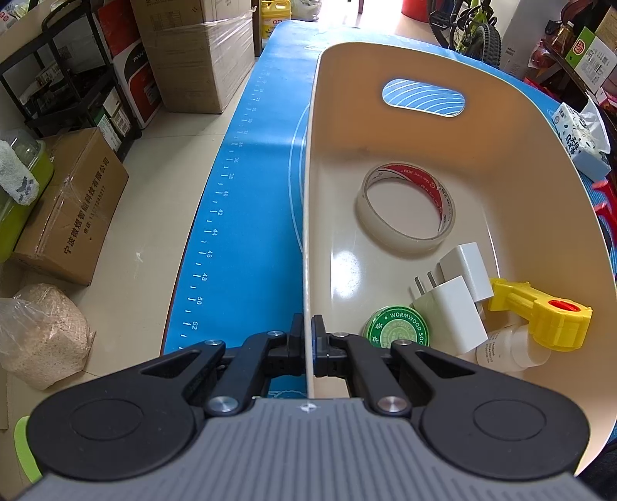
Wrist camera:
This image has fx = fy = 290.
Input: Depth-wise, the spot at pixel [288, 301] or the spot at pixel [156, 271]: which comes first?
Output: The spot at pixel [288, 301].
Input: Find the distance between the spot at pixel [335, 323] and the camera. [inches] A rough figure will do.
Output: ~8 inches.
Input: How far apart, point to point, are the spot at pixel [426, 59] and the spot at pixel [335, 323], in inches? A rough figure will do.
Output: ~9 inches.
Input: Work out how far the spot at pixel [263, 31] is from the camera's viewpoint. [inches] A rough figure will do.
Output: ~41 inches.
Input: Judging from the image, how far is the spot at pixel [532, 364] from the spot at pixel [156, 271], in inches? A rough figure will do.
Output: ~30 inches.
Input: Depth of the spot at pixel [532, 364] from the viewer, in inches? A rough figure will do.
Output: ~5 inches.
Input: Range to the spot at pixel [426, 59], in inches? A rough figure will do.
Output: ~7 inches.
